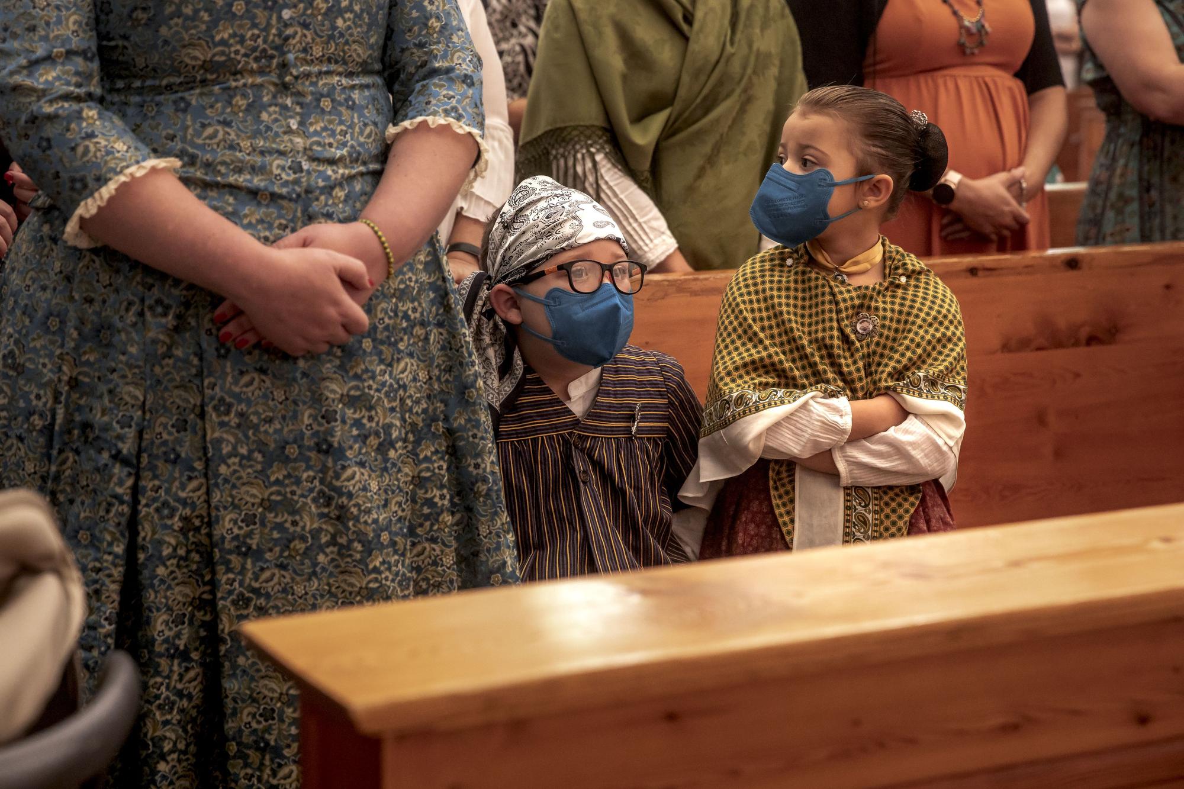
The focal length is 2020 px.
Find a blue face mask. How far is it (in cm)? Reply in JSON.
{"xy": [795, 204], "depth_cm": 221.3}
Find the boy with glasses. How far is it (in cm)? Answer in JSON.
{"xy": [578, 390], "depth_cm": 221.3}
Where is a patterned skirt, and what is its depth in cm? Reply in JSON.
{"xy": [765, 531], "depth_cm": 222.1}
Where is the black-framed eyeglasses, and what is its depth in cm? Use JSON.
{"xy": [595, 275], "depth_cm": 216.3}
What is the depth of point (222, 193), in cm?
179.4
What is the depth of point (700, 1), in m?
2.663
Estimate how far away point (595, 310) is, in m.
2.131
